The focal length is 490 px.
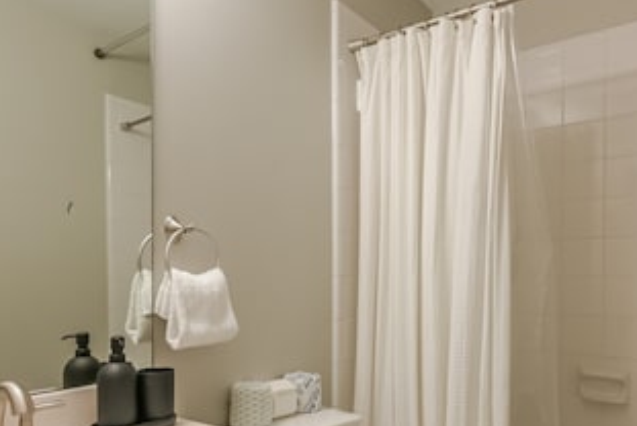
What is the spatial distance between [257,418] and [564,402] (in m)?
1.43

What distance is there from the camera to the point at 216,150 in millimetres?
1337

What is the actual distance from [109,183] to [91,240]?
0.13 metres

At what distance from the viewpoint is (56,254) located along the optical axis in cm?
103

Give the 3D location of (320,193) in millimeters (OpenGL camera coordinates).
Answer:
(12, 50, -1647)

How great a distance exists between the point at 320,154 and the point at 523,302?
799mm

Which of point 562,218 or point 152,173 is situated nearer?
point 152,173

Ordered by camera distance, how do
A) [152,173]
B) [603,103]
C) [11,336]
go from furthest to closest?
[603,103] → [152,173] → [11,336]

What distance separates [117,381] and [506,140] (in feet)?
3.98

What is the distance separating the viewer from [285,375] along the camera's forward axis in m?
1.42

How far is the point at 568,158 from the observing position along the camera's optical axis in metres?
2.07

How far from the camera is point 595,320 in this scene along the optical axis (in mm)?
1926

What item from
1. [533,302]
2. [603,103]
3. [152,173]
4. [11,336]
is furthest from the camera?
[603,103]

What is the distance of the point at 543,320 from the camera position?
4.89 feet

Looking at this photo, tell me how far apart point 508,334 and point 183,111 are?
1.05m

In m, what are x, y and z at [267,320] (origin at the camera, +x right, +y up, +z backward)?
(-0.15, -0.32, -1.41)

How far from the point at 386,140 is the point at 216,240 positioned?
27.0 inches

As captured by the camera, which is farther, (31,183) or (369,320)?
(369,320)

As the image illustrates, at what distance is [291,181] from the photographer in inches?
60.9

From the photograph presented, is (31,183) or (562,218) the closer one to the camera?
(31,183)

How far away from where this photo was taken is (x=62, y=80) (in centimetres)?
110

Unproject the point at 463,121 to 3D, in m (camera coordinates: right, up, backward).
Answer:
(0.43, 0.25, -1.49)

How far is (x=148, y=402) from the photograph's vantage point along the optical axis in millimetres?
1004
